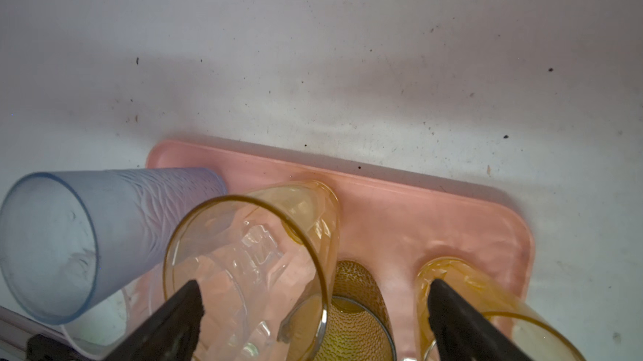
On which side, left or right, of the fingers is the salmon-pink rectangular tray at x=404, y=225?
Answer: right
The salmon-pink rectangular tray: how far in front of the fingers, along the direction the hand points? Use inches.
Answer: approx. 4.4 inches
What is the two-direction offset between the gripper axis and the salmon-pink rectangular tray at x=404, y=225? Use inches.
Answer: 3.4 inches right and 2.7 inches down
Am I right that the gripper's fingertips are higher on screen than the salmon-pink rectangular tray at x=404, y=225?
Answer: no
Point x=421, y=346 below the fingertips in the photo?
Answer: yes
